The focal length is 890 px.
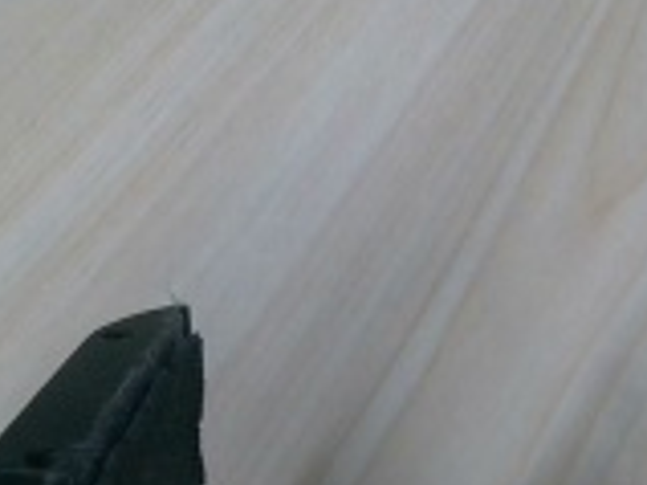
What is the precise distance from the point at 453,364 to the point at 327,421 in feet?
0.069

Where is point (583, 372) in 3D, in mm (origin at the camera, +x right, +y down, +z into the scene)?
(40, 20, 132)

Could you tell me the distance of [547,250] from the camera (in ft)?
0.465

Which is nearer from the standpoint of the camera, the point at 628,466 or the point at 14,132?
the point at 628,466

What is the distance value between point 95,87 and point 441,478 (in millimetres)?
92

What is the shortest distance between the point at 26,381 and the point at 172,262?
2.9cm

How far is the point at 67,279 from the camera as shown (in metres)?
0.146

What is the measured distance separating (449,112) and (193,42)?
0.049 meters

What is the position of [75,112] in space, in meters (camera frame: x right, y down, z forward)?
(-0.043, -0.023, 0.161)

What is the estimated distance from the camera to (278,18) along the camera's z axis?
0.551ft

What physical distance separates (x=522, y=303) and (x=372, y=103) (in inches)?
1.78

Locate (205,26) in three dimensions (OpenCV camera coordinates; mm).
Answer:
(-21, -39, 169)

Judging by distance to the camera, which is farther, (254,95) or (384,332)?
(254,95)

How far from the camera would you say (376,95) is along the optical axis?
0.158 m

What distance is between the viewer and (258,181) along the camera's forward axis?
0.498 feet

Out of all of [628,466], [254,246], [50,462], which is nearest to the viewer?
[50,462]

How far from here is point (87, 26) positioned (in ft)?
0.559

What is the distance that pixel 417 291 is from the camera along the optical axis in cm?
14.0

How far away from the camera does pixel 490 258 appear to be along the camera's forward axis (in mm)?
142

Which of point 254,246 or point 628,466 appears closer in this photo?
point 628,466

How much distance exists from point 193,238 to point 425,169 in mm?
40

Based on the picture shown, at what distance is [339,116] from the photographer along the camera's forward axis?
15.7cm

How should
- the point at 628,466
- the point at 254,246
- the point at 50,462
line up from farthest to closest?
the point at 254,246, the point at 628,466, the point at 50,462
